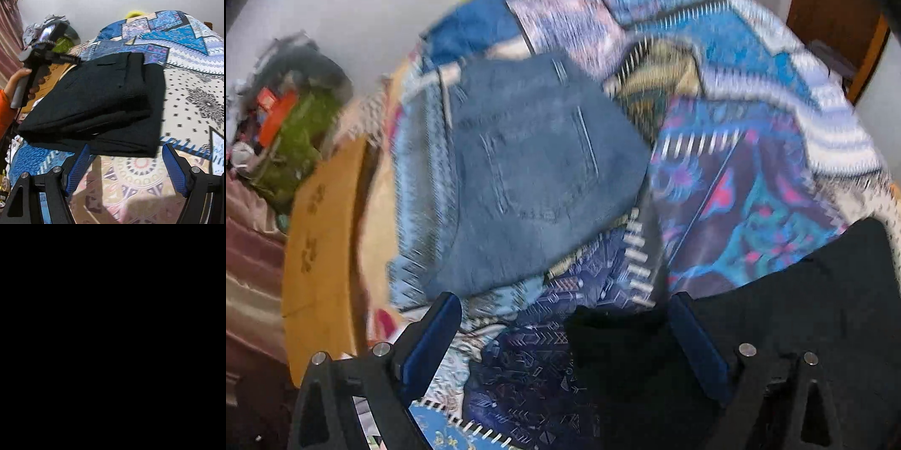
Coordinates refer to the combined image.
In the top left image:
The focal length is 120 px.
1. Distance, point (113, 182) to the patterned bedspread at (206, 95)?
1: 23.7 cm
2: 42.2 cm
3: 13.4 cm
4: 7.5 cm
1
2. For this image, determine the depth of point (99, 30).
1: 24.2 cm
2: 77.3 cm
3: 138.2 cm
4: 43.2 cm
3
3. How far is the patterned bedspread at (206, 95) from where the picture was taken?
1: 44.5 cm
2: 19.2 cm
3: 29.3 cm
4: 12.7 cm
2
